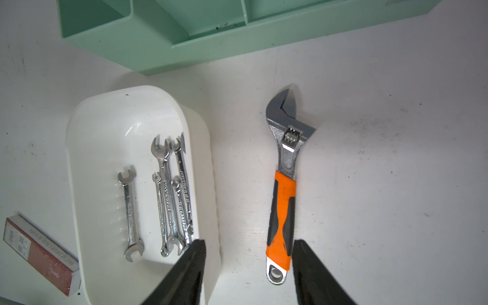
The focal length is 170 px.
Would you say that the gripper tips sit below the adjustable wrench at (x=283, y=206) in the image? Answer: Yes
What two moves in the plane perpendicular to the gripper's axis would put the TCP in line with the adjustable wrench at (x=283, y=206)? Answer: Right: 41 mm, then down: 42 mm
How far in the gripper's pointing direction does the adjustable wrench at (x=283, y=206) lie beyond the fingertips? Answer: 77 mm
